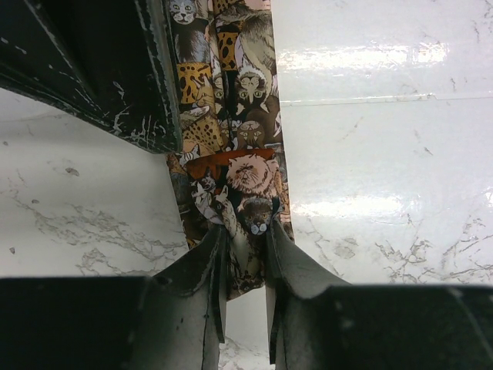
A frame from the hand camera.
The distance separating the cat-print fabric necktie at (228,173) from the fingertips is 3.1 centimetres.
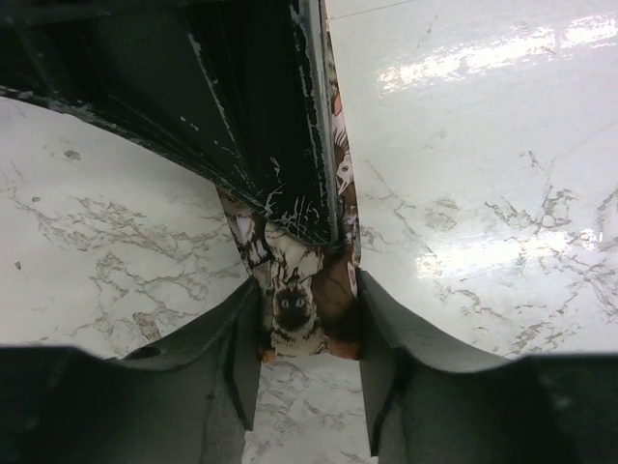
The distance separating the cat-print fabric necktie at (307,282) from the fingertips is 2.5 centimetres.
